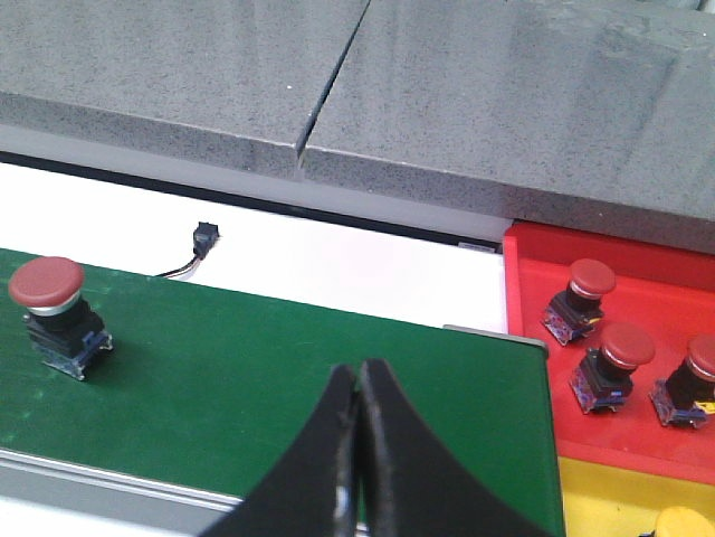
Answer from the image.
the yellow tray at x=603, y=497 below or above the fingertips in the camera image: Below.
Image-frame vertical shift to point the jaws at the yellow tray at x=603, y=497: Down.
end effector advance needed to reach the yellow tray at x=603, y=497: 214 mm.
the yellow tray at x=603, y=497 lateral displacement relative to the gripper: 174 mm to the right.
